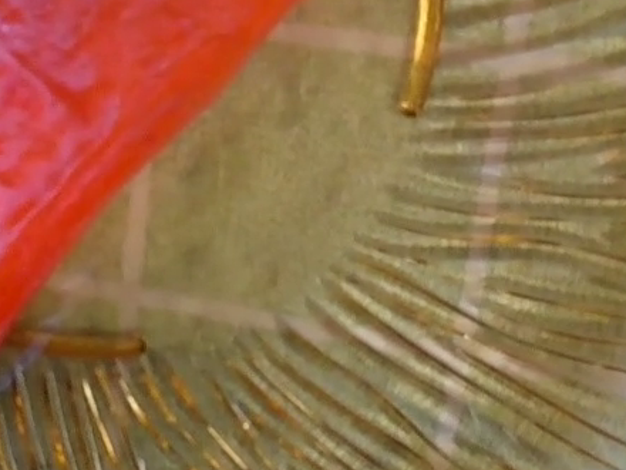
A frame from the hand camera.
Please verify whether the lens is less than 3 inches from the amber plate near <581, 215>. Format: JSON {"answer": false}
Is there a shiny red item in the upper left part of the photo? Yes, a shiny red item fills the upper left corner.
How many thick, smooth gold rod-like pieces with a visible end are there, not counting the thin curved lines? Two
How much distance separates the camera from the spot near <67, 101>? (Unit: inches) Format: JSON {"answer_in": 5.8}
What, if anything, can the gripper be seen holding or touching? Can't tell; no gripper is clearly visible
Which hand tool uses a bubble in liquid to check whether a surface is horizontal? A spirit level
how far away is the point at <487, 70> from the camera in this shot
(Unit: inches) Format: JSON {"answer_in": 6.6}
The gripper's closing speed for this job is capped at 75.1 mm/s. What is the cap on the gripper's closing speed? The closing speed is capped at 75.1 mm/s.
